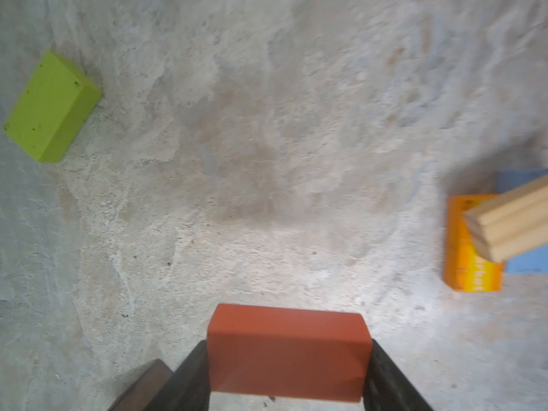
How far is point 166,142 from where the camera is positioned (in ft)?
0.548

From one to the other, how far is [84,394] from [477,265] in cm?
32.7

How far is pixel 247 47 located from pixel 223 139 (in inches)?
2.20

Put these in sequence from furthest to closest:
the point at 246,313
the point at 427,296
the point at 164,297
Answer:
the point at 164,297 > the point at 427,296 > the point at 246,313

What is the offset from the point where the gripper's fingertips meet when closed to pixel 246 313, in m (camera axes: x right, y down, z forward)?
(-0.014, -0.016, -0.001)

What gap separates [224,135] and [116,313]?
159 mm

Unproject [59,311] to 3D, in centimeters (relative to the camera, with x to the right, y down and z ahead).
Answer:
(-17.8, 8.2, 19.4)

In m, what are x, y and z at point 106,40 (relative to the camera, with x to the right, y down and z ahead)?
(-0.110, -0.101, 0.164)

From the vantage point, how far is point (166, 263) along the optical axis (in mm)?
178

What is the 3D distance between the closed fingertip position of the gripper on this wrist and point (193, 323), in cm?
11.7

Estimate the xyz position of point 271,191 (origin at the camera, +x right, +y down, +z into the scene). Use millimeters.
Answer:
(-2, -8, 163)

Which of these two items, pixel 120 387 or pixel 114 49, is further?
pixel 120 387

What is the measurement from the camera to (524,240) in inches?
4.70

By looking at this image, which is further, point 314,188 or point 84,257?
point 84,257

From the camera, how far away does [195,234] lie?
17.3 cm

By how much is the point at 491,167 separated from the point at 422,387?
15.9 cm

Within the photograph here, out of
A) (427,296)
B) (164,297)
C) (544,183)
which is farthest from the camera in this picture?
(164,297)

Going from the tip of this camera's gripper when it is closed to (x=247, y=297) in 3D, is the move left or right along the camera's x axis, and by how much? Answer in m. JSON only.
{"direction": "left", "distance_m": 0.023}

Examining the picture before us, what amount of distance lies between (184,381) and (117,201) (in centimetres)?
15.0

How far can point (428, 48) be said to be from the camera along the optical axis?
14.1 cm

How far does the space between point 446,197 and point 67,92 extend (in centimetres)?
25.3

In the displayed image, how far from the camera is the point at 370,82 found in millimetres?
147

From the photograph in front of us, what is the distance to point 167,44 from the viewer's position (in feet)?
0.523

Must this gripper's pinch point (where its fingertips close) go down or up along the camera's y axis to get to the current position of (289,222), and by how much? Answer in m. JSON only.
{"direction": "up", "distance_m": 0.044}

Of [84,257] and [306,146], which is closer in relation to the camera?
[306,146]

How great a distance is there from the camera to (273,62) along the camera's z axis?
153 mm

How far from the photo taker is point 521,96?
0.138 meters
